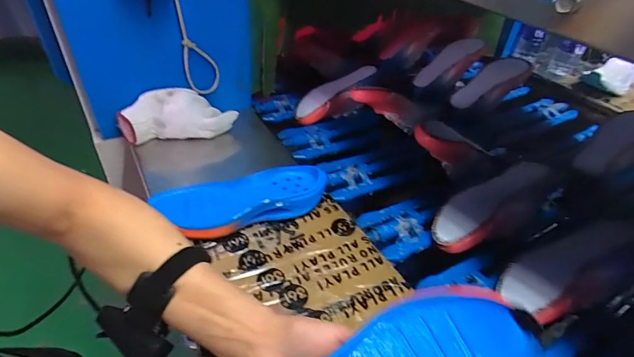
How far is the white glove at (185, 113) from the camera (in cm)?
63.6
